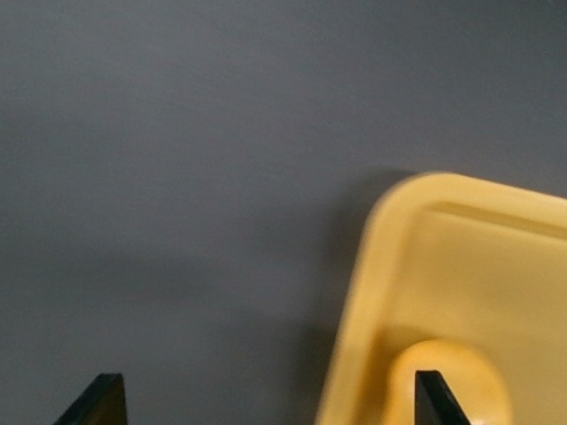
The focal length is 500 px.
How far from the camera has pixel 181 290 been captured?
29.4 centimetres

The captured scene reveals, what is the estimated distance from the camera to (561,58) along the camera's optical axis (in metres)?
0.253

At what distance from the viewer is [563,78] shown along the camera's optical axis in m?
0.255

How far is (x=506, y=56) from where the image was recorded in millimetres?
255

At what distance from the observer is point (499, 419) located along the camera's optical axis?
247mm

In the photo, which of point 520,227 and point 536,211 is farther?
point 520,227

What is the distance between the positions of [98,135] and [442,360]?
0.742 ft

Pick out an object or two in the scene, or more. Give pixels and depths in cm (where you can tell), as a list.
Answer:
- worktop (146,97): 27.4 cm
- potato (452,384)

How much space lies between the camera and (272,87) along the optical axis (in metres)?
0.268

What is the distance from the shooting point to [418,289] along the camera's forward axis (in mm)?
280

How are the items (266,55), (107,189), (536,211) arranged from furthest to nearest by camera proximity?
(107,189) → (266,55) → (536,211)

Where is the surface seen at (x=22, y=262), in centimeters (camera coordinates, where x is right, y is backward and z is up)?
(-15.5, -29.9, -3.0)

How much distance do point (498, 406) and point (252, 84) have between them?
0.696ft

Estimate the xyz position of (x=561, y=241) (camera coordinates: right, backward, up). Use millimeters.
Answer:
(155, -269, -16)

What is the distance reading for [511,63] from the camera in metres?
0.256

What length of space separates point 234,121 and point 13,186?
0.441ft

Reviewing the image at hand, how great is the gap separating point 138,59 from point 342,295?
17.4 centimetres

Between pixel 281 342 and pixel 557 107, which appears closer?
pixel 557 107
